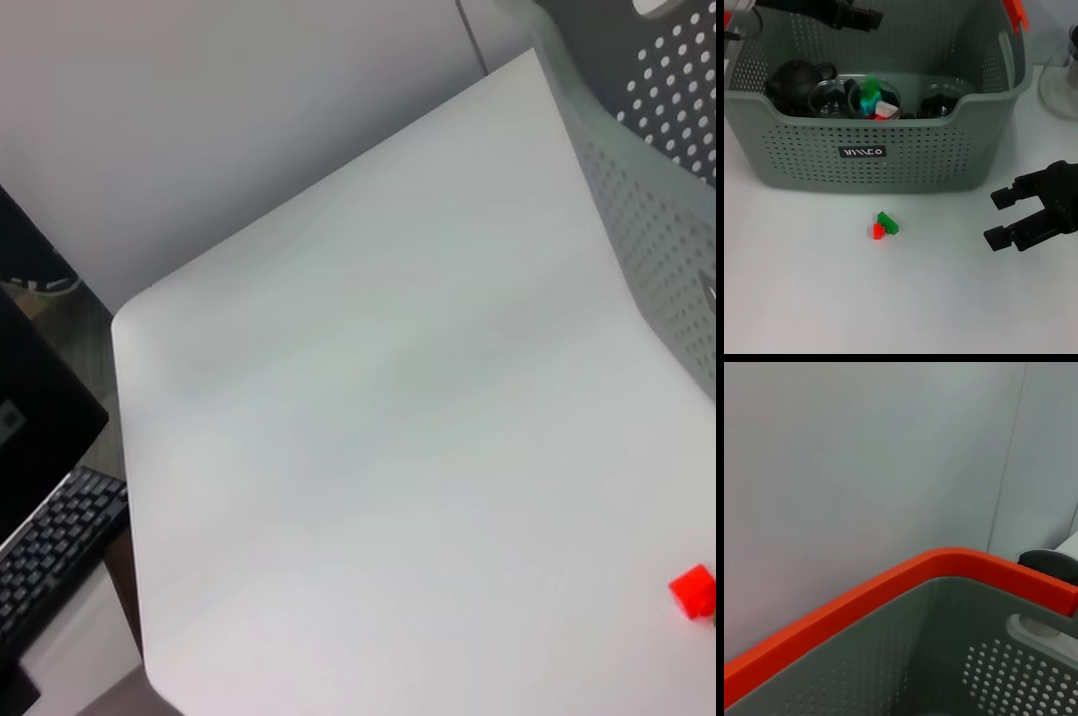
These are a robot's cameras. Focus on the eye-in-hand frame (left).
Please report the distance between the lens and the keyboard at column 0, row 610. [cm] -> 84.0
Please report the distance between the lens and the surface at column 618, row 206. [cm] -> 38.6
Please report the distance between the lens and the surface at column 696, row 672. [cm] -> 34.0
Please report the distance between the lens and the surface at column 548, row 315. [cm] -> 51.2
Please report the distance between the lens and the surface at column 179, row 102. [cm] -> 72.8
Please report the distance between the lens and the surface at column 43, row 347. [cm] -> 79.0
